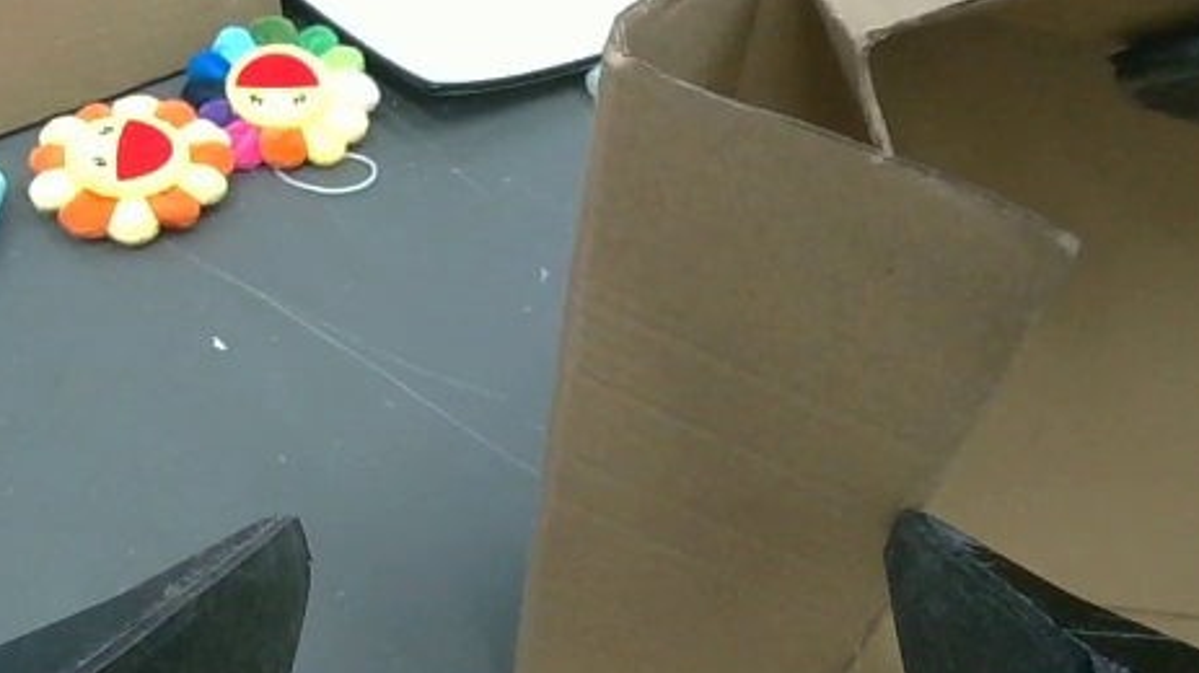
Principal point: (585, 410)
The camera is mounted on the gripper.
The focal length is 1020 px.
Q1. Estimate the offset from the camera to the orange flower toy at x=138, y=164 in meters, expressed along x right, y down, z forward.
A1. (-0.153, -0.084, 0.343)

